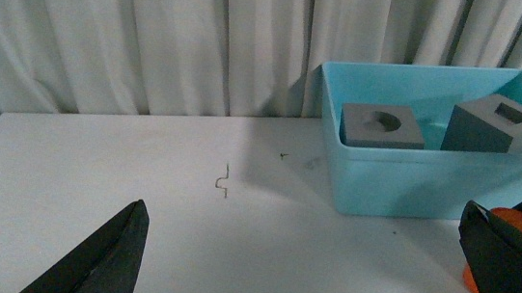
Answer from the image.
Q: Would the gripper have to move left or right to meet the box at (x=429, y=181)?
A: right
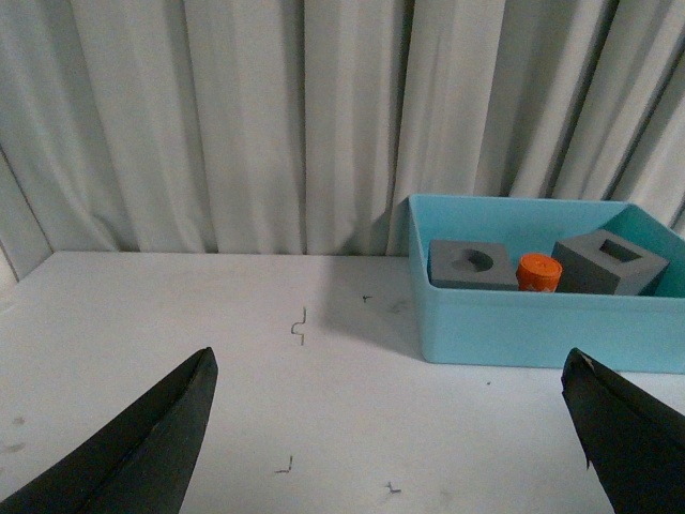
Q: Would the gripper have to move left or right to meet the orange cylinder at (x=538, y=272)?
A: right
